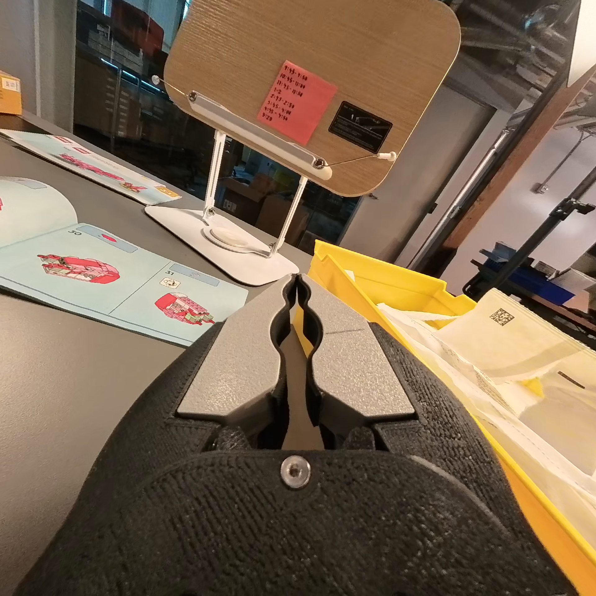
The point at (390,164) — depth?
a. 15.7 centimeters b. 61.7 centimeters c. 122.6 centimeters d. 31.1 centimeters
d
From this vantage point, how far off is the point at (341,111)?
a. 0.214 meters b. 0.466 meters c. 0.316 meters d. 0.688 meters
c
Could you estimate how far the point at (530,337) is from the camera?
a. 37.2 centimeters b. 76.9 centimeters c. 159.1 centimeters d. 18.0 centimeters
d
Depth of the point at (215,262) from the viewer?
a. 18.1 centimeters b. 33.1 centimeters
b
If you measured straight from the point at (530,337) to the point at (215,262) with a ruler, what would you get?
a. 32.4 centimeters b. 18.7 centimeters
a
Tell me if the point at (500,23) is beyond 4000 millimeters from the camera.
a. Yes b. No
b
